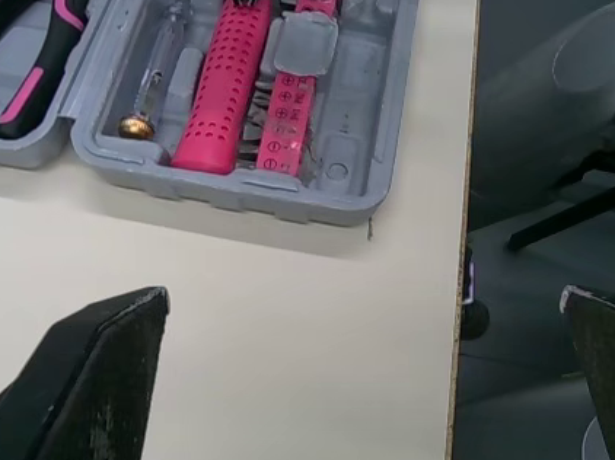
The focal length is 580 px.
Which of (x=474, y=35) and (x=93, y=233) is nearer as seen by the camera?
(x=93, y=233)

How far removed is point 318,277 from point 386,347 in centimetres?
3.6

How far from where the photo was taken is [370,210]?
0.693 ft

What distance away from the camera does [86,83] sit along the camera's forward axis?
223 millimetres

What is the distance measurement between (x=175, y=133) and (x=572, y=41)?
277mm

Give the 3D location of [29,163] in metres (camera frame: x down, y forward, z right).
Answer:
(-0.025, 0.219, -0.105)

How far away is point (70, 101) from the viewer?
21.9 centimetres

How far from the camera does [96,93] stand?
0.720 ft

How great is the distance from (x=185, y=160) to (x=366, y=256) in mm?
76

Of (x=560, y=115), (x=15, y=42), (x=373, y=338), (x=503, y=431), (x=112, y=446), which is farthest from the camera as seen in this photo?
(x=560, y=115)

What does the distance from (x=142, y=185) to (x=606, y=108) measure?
274mm

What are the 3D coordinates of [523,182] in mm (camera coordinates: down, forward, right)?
(-34, 417, 159)

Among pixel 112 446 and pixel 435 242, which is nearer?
pixel 112 446

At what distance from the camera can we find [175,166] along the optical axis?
21.3cm

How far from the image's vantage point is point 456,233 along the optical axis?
0.226 metres

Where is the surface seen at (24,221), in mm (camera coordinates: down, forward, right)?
(-3, 217, -106)

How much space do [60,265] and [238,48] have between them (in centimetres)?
10.9

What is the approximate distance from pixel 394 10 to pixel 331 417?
17.1 centimetres

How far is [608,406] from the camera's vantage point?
0.087 m

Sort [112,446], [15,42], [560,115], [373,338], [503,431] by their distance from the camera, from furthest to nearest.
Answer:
[560,115], [503,431], [15,42], [373,338], [112,446]

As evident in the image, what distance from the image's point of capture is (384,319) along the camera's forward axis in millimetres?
210

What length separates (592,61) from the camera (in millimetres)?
349

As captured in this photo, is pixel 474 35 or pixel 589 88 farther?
pixel 589 88
